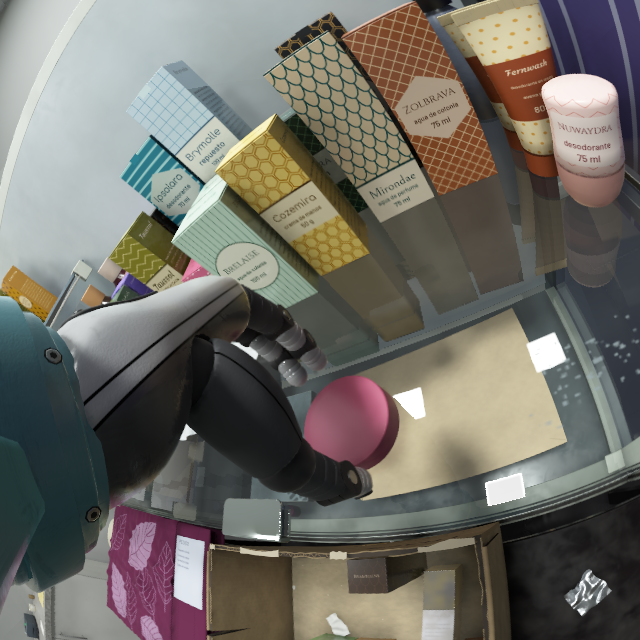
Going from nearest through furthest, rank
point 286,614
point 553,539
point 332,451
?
point 332,451, point 553,539, point 286,614

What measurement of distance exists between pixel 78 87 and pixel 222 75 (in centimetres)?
21.9

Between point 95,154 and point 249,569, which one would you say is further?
point 249,569

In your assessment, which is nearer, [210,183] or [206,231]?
[206,231]

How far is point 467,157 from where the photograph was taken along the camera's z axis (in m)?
0.21

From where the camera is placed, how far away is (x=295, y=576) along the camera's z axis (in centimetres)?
41.9

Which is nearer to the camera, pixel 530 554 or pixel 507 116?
pixel 507 116

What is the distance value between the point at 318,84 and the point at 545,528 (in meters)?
1.20

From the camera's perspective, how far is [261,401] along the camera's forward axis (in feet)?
0.28

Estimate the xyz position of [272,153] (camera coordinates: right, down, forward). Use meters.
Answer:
(-0.033, -0.117, 0.195)

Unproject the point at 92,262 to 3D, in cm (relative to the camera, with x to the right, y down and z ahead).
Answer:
(-46.1, -11.7, 50.5)

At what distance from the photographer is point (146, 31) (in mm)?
213

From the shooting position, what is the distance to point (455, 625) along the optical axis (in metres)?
0.23

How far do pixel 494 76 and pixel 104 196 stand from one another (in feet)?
1.76

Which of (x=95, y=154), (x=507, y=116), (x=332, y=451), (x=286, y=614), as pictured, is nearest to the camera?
(x=332, y=451)

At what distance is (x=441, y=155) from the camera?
21.8 cm

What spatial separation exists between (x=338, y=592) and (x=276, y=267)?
1.642 feet

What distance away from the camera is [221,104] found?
0.837 ft

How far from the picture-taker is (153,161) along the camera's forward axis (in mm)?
275

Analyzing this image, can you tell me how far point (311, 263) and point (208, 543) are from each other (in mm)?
547

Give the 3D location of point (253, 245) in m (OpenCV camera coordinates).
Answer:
(-0.053, -0.060, 0.240)

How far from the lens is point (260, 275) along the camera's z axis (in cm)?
26.6

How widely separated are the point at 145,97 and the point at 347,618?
2.384 feet
